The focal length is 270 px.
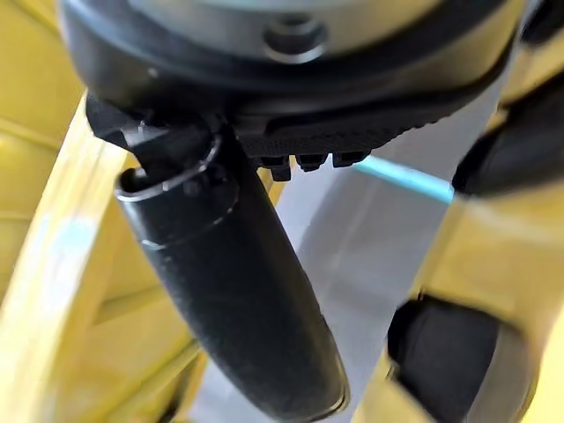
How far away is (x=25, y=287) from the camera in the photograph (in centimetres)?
18.7

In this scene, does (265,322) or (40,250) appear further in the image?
(40,250)

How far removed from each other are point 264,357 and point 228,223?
0.04 m

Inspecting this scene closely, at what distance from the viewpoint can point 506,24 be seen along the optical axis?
0.152 feet

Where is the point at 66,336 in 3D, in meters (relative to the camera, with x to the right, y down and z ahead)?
(-0.154, 0.084, 0.188)

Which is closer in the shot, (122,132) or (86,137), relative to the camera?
(122,132)

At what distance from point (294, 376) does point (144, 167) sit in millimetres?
62

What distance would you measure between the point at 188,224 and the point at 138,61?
0.03 m

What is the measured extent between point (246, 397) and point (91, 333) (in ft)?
0.65

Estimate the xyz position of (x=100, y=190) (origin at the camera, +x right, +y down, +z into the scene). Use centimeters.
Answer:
(-12.1, -1.9, 17.8)

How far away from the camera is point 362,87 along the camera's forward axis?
4.9 centimetres

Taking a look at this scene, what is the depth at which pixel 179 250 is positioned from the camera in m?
0.05

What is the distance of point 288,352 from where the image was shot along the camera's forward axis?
2.59 inches

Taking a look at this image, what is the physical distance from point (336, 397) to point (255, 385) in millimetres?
27

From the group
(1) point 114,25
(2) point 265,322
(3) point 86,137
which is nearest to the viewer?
(1) point 114,25

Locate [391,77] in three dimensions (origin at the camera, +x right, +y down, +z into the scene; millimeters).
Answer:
(20, -26, 48)

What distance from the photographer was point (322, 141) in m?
0.07

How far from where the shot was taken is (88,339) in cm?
20.8

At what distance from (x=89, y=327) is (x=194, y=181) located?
0.22 meters

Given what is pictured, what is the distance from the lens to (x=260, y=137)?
62 mm

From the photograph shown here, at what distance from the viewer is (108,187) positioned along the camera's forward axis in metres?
0.18

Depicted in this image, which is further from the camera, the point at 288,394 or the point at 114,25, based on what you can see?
the point at 288,394

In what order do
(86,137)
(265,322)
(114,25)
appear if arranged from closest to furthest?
(114,25) → (265,322) → (86,137)
